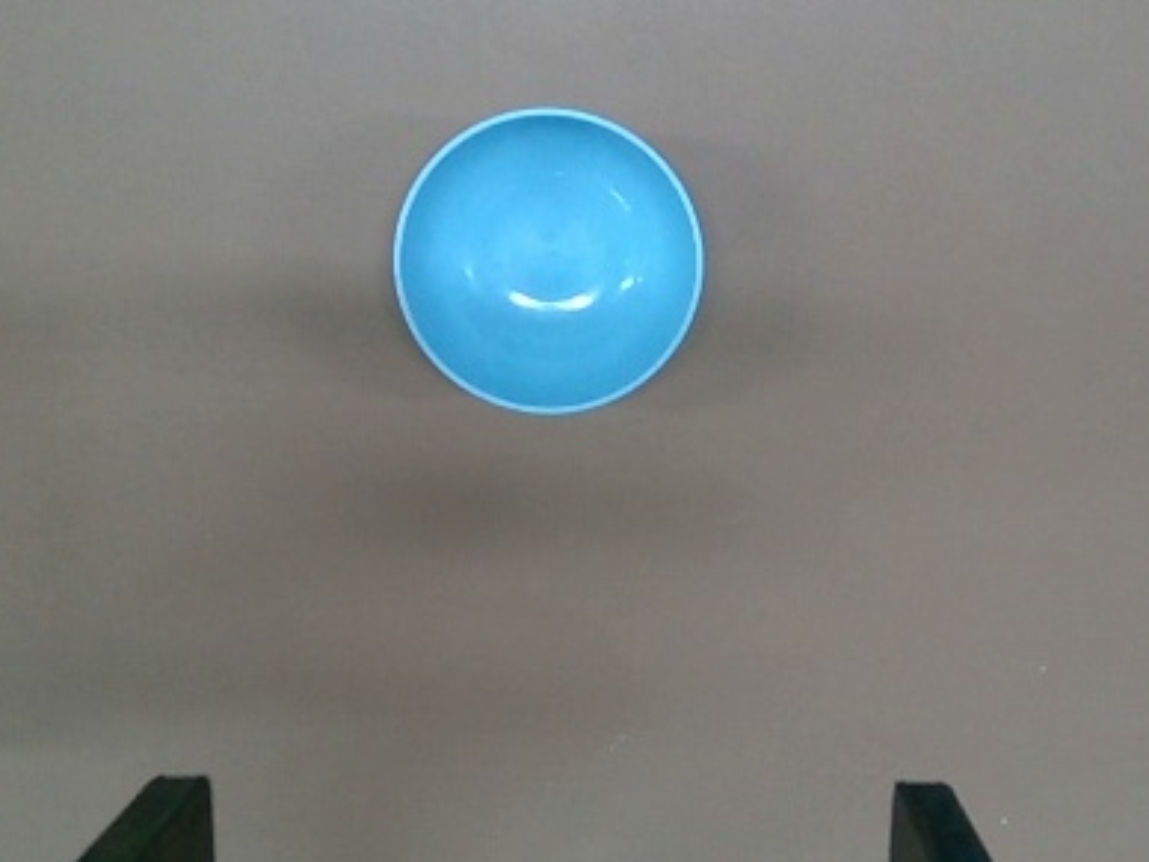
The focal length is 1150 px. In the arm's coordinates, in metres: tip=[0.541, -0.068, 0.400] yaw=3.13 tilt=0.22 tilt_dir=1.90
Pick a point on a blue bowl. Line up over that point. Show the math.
Blue bowl: pixel (546, 256)
Where the gripper would land: (545, 266)
Offset right in the image ≈ 0.001 m
Offset up in the image ≈ 0.005 m
Image right, in the arm's axes = (cos(yaw), sin(yaw)) = (cos(3.13), sin(3.13)) = (-1.000, 0.012)
Image up, in the arm's axes = (-sin(yaw), cos(yaw)) = (-0.012, -1.000)
Move = offset right × image right + offset up × image up = 0.001 × (-1.000, 0.012) + 0.005 × (-0.012, -1.000) = (-0.001, -0.005) m
New position = tip + move = (0.541, -0.068) + (-0.001, -0.005) = (0.540, -0.073) m
Distance to move = √((-0.001)² + (-0.005)²) = 0.005 m
Already lined up (within 0.02 m)? 0.005 < 0.02, so yes
